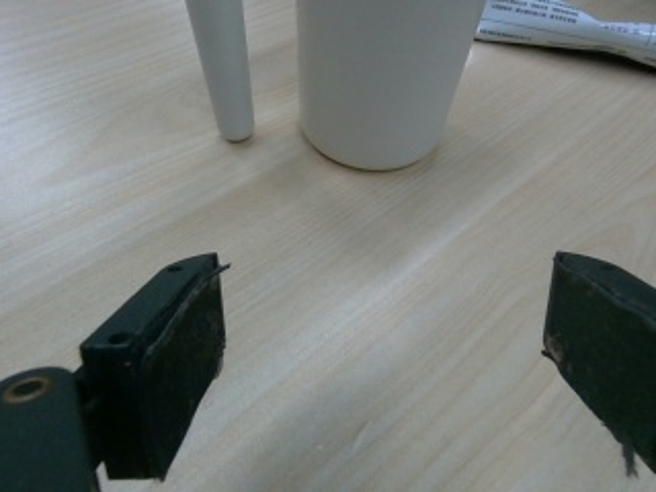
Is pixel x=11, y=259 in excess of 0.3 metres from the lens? No.
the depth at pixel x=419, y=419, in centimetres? 13.8
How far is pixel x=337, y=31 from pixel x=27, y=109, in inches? 6.3
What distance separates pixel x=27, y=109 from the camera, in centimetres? 22.1
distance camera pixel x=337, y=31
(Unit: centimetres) 15.9
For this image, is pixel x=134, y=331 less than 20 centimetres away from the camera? Yes.
